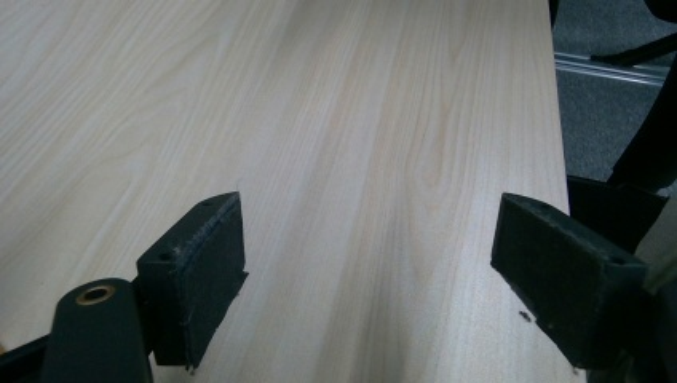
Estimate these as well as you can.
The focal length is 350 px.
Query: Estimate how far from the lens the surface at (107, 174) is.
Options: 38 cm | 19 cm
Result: 19 cm
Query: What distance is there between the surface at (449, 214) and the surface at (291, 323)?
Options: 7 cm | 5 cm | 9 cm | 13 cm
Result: 9 cm
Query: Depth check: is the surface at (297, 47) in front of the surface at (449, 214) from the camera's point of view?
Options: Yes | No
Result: No
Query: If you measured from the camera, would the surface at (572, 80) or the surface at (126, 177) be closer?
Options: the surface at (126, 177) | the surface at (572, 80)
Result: the surface at (126, 177)
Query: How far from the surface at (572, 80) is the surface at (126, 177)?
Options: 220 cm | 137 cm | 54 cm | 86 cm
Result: 137 cm
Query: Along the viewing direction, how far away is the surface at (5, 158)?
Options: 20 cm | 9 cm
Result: 20 cm
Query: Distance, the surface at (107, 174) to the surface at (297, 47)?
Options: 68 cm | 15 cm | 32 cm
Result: 15 cm
